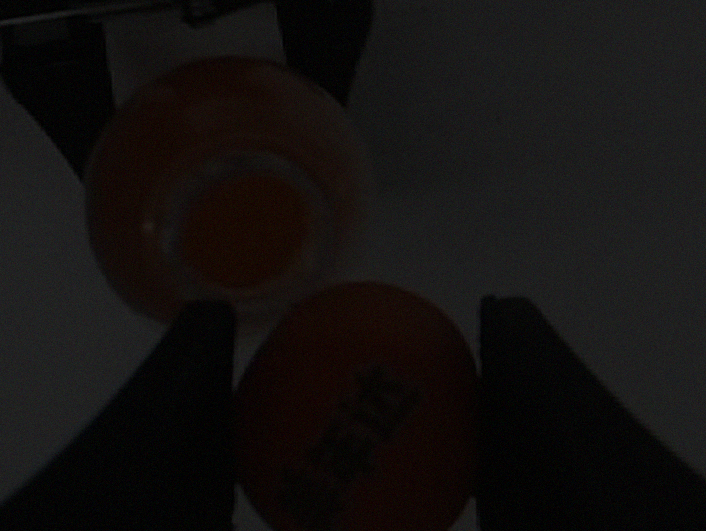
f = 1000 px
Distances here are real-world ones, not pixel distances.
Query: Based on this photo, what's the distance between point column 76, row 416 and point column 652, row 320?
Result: 232 mm
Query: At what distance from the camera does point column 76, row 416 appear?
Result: Roughly 380 mm.
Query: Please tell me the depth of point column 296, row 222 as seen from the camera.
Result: Its depth is about 174 mm.
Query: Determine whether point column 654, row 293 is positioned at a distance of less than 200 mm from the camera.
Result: No
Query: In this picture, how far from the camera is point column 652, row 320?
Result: 418 mm.
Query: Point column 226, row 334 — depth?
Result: The depth is 110 mm.
